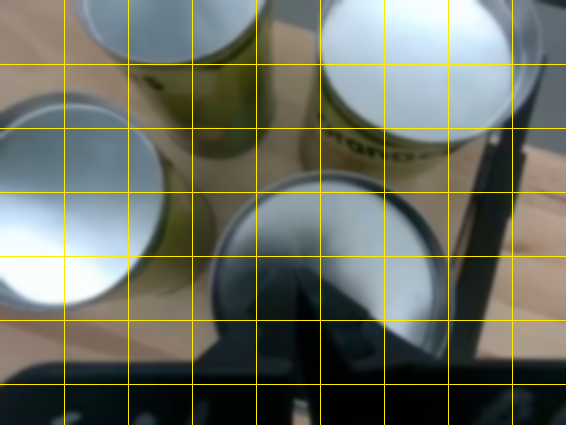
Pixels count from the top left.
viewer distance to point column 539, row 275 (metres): 0.355
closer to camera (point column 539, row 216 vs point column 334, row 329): point column 334, row 329
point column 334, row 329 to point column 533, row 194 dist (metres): 0.373
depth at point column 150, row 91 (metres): 0.146
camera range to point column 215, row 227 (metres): 0.207
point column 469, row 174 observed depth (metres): 0.222
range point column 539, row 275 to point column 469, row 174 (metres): 0.198
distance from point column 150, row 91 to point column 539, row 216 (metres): 0.363
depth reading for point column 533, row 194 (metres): 0.367
